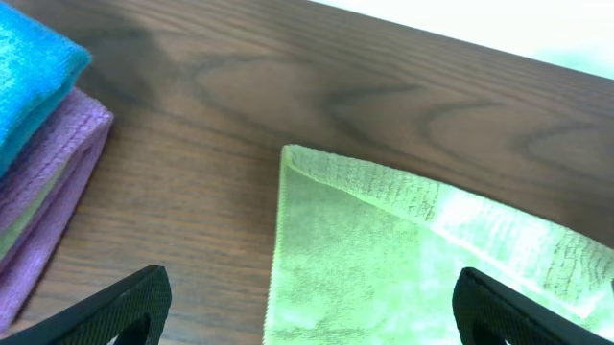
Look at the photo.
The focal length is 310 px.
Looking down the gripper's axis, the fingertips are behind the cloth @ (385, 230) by 0.131 metres.
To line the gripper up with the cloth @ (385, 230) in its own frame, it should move 0.061 metres right and 0.077 metres down.
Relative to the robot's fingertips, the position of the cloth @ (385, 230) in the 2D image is higher.
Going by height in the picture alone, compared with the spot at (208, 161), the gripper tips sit lower.
